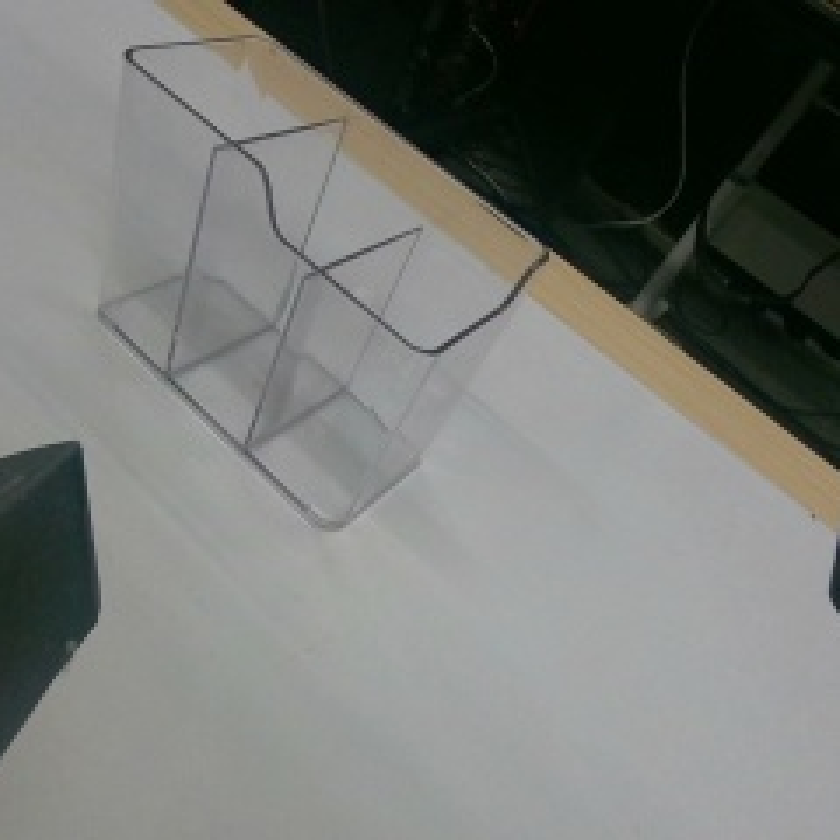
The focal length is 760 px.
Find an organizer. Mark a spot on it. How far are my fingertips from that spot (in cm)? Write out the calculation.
Where the fingertips would meet: at (450, 463), depth ≈ 11.2 cm
Organizer: at (313, 309), depth ≈ 21.3 cm
Ahead = object depth − fingertip depth = 21.3 − 11.2 = 10.1 cm
Right of the fingertips ≈ -3.0 cm
Down from the fingertips ≈ -3.7 cm
Total distance = √(ahead² + right² + down²) = √(10.1² + (-3.0)² + (-3.7)²) = 11.2 cm
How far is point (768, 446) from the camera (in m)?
0.43
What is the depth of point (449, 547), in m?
0.27
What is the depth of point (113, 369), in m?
0.27
